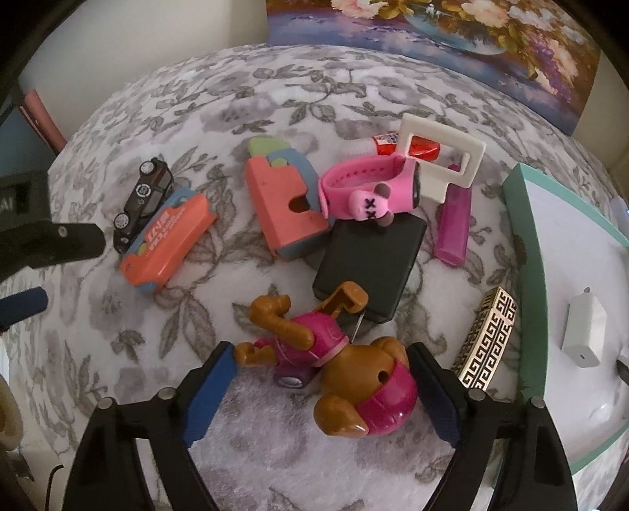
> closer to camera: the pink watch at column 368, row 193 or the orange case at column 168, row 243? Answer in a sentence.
The closer one is the pink watch.
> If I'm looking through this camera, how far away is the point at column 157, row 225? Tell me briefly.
Approximately 12.3 cm.
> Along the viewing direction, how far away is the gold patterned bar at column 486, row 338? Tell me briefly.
9.9 cm or so.
